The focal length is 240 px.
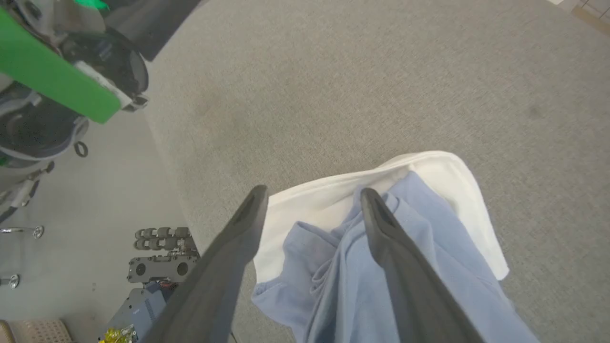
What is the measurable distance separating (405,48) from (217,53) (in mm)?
249

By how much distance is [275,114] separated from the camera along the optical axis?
27.1cm

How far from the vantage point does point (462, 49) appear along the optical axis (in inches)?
9.53

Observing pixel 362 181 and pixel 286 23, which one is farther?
pixel 286 23

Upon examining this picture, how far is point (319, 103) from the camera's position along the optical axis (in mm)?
258

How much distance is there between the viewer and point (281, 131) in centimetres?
26.1

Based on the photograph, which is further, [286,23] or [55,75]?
[286,23]

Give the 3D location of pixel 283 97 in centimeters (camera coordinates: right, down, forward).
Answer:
(-2.5, -8.5, 27.4)

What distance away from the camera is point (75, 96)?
0.118 m

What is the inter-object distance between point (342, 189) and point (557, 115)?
203 millimetres

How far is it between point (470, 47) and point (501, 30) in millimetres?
42

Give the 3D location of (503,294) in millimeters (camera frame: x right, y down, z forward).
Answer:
(138, 86, 160)

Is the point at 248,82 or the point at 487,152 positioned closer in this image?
the point at 487,152

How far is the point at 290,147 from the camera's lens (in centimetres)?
25.2

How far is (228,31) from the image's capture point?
339 millimetres

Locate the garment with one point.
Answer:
(448, 243)

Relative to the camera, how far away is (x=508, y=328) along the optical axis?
0.485 feet

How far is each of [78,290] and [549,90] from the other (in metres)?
1.335
